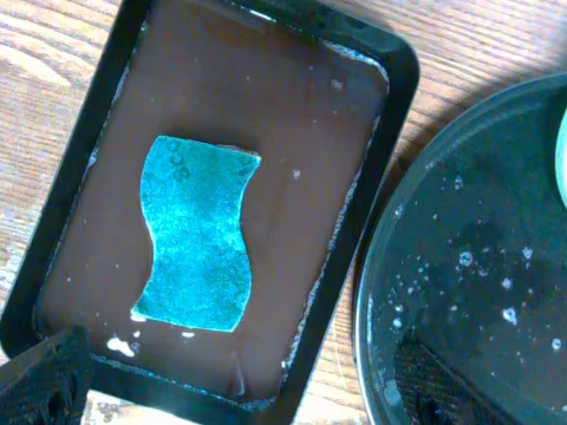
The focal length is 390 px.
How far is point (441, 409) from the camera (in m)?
0.078
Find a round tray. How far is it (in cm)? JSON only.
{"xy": [488, 260], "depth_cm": 28.4}
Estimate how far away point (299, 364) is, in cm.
26.1
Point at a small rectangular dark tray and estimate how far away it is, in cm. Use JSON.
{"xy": [337, 141], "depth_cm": 27.0}
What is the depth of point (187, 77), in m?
0.259
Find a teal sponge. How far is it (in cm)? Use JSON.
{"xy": [200, 236], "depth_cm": 26.1}
